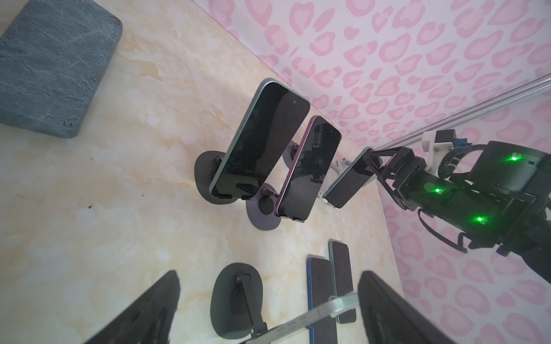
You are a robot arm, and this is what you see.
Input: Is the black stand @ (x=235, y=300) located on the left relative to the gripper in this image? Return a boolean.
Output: True
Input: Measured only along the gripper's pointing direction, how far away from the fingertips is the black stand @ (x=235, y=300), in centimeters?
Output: 9.6 centimeters along the approach axis.
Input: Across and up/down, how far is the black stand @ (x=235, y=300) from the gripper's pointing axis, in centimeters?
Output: Move the gripper 4.1 centimeters to the left and 17.0 centimeters down.
